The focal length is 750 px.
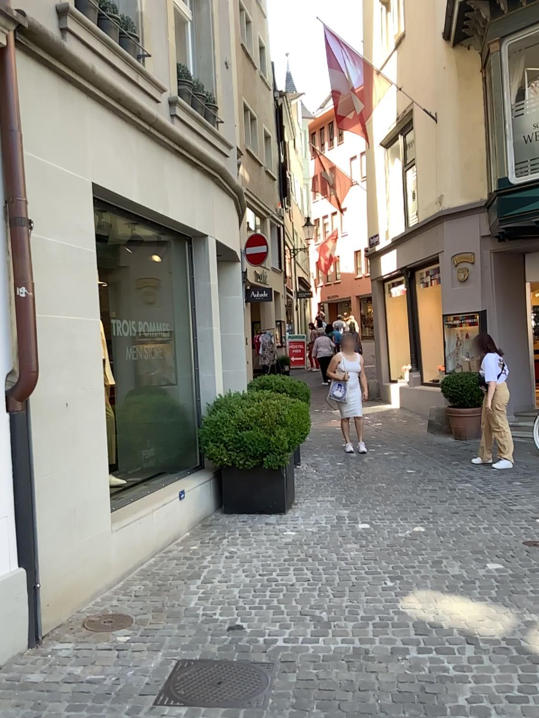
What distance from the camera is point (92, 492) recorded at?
15.7 ft

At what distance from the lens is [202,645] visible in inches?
158

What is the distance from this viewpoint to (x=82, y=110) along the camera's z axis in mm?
4929

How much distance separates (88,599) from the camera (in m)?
4.71

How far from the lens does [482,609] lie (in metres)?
4.32

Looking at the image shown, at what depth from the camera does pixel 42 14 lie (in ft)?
14.7

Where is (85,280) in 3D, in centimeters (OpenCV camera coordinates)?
(-117, -50, 483)

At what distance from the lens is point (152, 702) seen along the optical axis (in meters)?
3.39

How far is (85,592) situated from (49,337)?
160cm

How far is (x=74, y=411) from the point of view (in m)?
4.67

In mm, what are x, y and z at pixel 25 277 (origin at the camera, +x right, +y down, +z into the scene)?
(-1281, -430, 3979)

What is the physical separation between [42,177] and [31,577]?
2293 mm

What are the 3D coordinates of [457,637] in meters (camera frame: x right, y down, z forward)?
(1.00, 1.48, 3.96)

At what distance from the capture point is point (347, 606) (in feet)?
14.7
